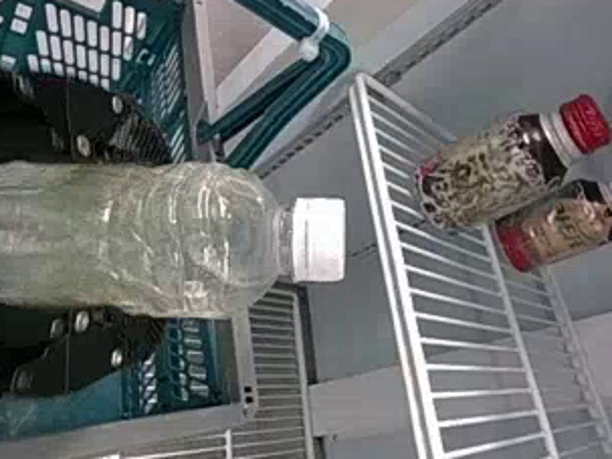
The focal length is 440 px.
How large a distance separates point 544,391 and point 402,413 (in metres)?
0.215

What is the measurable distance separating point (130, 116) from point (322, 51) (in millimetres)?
86

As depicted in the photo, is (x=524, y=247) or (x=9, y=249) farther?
(x=524, y=247)

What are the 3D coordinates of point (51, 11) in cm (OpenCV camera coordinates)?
(-17.8, -15.3, 30.7)

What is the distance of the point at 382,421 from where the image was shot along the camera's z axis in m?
0.670

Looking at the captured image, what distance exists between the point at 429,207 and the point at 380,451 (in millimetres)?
495

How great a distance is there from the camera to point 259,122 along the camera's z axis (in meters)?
0.229

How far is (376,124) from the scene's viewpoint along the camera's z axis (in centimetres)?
40.7

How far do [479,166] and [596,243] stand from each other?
16.0 cm

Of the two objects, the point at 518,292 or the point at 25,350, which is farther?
the point at 518,292

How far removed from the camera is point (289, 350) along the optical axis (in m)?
0.800

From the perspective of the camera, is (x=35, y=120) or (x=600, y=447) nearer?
(x=35, y=120)

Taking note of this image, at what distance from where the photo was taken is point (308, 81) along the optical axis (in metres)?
0.202

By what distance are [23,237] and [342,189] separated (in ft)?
1.414

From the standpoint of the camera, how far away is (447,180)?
324 millimetres

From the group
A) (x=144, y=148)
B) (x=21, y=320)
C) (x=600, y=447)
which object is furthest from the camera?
(x=600, y=447)

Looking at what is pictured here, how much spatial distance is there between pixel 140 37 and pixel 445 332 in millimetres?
526

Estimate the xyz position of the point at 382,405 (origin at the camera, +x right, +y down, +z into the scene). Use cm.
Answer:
(11.9, 27.2, 67.4)

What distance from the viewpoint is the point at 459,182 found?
31.8 cm

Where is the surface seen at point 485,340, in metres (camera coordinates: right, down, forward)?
(0.239, 0.148, 0.577)

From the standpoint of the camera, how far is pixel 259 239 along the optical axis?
154 mm

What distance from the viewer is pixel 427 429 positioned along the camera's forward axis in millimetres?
247

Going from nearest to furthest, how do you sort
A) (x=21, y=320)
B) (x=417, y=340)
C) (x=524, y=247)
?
(x=21, y=320) → (x=417, y=340) → (x=524, y=247)
